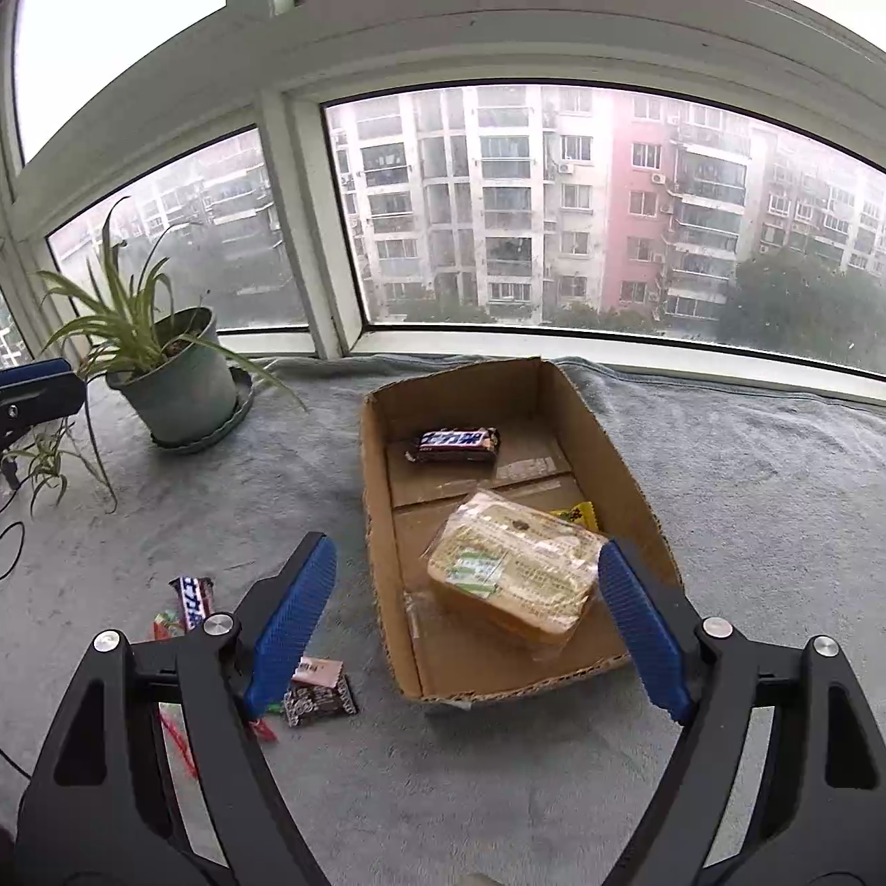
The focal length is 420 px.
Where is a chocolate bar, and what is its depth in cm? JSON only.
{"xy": [455, 444], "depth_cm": 34.5}
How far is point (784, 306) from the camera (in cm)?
36.8
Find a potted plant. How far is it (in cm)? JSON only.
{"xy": [178, 382], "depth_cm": 34.9}
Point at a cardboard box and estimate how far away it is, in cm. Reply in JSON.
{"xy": [625, 478], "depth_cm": 26.6}
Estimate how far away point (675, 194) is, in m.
0.327
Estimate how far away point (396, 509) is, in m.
0.329
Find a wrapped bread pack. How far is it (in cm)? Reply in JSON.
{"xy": [516, 566], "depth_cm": 24.4}
